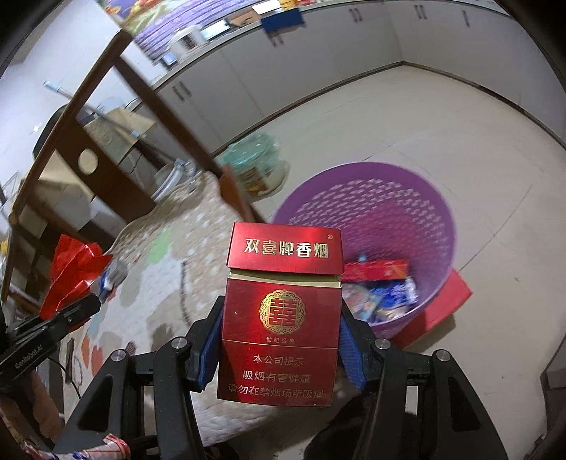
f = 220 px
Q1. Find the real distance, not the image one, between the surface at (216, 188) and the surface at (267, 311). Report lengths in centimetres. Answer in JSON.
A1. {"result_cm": 28.9}

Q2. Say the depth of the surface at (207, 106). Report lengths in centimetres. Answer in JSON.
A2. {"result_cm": 122.3}

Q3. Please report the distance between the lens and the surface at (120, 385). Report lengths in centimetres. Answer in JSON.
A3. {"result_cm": 4.6}

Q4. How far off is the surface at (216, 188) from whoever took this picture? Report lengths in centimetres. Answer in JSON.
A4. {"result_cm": 33.8}

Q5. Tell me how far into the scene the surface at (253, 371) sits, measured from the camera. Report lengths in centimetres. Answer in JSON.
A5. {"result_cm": 8.6}

